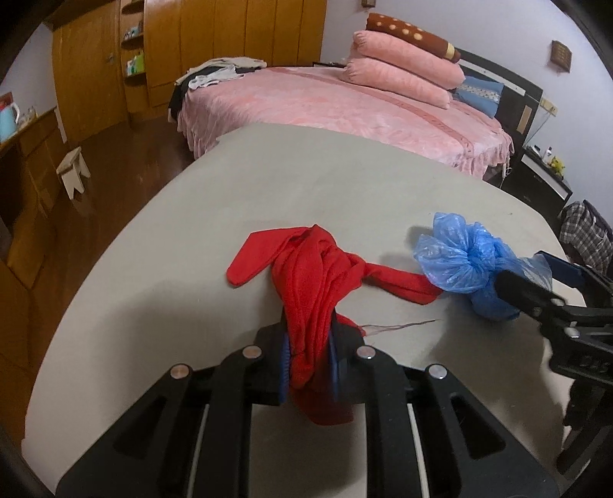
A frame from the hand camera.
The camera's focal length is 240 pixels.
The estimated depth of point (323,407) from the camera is 84 millimeters.
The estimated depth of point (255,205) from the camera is 195 millimeters.
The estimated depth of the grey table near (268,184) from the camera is 218 millimeters.
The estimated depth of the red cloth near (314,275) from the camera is 111 millimeters.
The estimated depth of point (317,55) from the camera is 2489 millimeters.
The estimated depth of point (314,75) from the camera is 1100 millimeters.
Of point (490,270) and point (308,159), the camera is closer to point (490,270).
